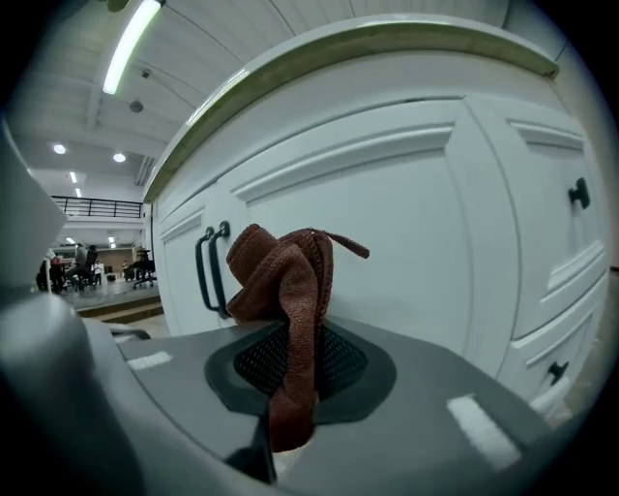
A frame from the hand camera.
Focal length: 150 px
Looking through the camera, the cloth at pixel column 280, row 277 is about 8.4 cm away.
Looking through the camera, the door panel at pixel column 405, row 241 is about 9.3 cm away.
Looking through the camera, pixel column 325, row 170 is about 11.4 cm away.
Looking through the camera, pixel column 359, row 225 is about 10.7 cm away.
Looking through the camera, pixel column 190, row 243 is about 20.7 cm away.
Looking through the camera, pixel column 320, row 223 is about 11.9 cm away.
